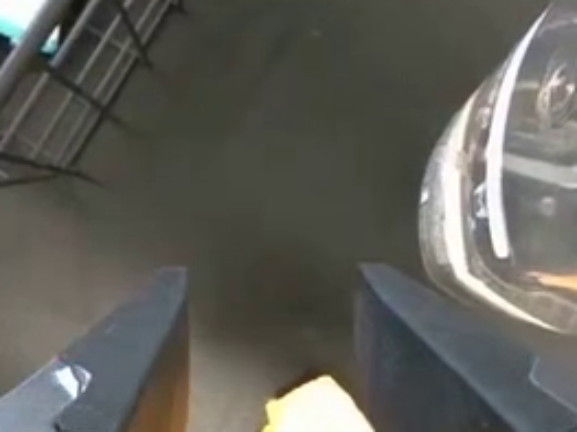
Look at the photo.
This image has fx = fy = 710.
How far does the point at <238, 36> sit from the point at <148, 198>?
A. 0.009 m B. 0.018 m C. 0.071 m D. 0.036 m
C.
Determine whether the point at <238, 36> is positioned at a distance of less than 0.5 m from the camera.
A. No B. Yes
B.
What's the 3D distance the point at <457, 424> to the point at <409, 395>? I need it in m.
0.012 m
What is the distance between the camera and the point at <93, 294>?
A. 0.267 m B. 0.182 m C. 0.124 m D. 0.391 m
A.
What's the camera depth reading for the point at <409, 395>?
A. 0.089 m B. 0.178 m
A.
